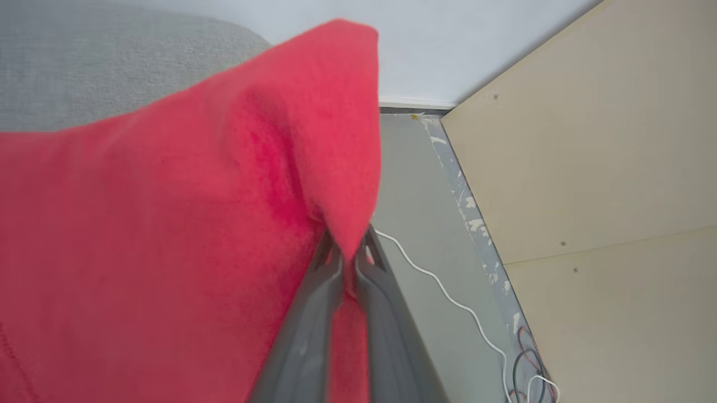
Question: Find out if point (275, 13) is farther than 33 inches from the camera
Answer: No

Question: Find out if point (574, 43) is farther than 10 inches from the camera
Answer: Yes

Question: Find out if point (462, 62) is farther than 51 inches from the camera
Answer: No

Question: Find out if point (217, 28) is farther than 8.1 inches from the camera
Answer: Yes

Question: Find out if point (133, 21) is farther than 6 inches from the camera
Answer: Yes

